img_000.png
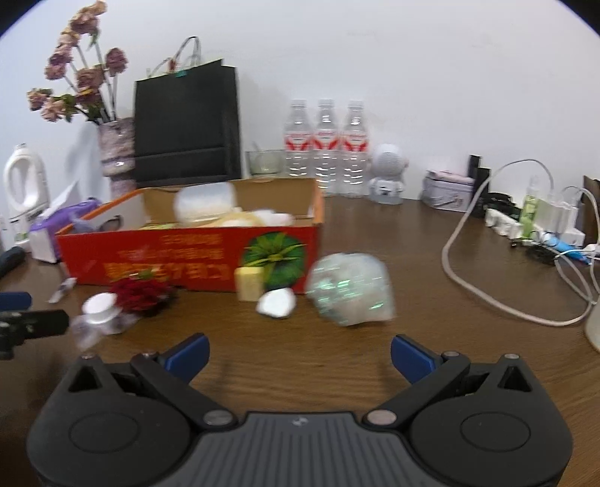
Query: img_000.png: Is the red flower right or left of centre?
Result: Left.
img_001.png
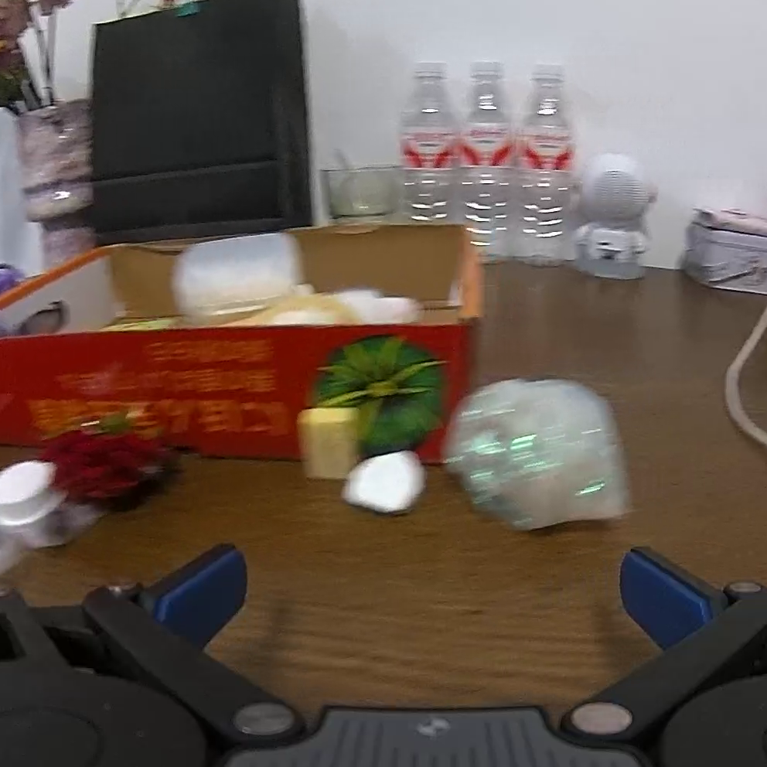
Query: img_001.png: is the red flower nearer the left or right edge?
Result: Left.
